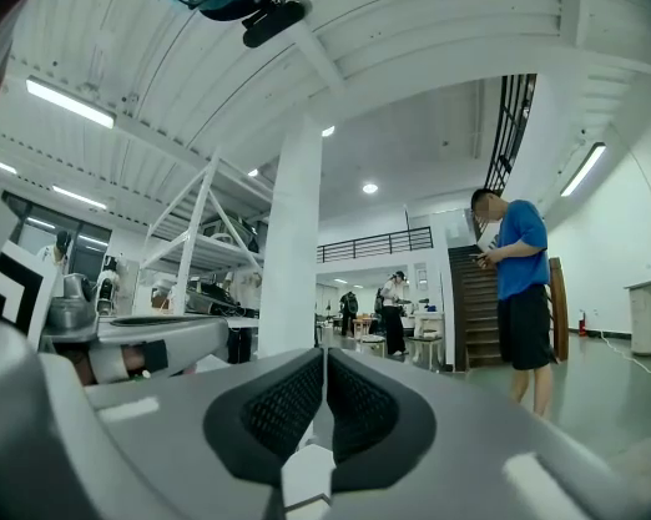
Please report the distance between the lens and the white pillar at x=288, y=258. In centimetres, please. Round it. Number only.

100

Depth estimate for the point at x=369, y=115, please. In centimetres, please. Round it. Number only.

386

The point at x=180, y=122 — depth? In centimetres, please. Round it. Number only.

147

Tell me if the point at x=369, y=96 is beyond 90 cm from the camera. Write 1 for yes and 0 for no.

1

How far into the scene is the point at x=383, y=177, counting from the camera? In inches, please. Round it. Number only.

239

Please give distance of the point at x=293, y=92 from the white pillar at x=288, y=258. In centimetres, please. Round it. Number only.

151

